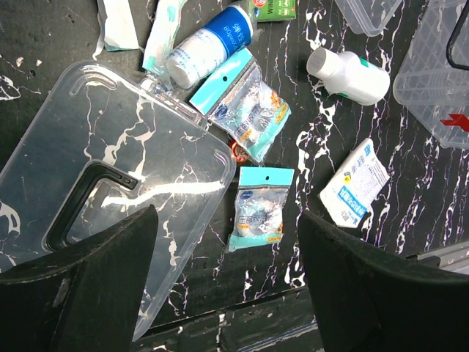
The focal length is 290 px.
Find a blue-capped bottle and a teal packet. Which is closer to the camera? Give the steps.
Blue-capped bottle: pixel (229, 33), depth ~ 23.8 cm
Teal packet: pixel (264, 186), depth ~ 31.7 cm
Comparison: 23.8 < 31.7
Answer: blue-capped bottle
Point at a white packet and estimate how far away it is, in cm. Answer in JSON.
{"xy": [347, 197], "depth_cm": 38.1}
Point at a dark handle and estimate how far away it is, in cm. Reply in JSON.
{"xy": [98, 171], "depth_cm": 22.4}
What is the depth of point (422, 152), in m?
0.47
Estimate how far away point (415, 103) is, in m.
0.41
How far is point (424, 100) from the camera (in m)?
0.39
